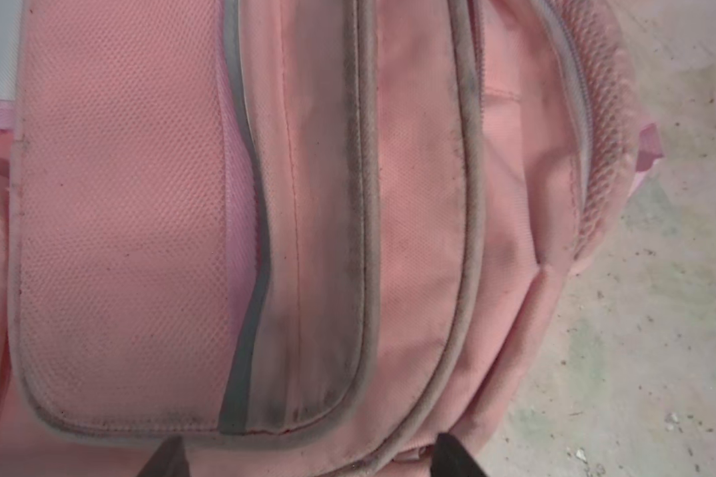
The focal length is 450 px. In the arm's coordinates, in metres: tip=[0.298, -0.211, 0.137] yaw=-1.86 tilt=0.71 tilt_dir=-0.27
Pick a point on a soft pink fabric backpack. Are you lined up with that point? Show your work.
Soft pink fabric backpack: pixel (160, 134)
Spot straight below the gripper: (302, 415)
Error right in the picture ≈ -0.052 m
Error up in the picture ≈ 0.088 m
Picture right, in the arm's axes = (cos(yaw), sin(yaw)) = (cos(-1.86), sin(-1.86)) = (-0.285, -0.958)
Picture up, in the arm's axes = (-sin(yaw), cos(yaw)) = (0.958, -0.285)
Move = error right * picture right + error up * picture up = -0.052 * (-0.285, -0.958) + 0.088 * (0.958, -0.285) = (0.099, 0.025) m
Goal = tip + move = (0.298, -0.211) + (0.099, 0.025) = (0.397, -0.186) m
Distance to move = sqrt(0.099^2 + 0.025^2) = 0.102 m
Lined up (within 0.02 m)? 0.102 >= 0.02, so no
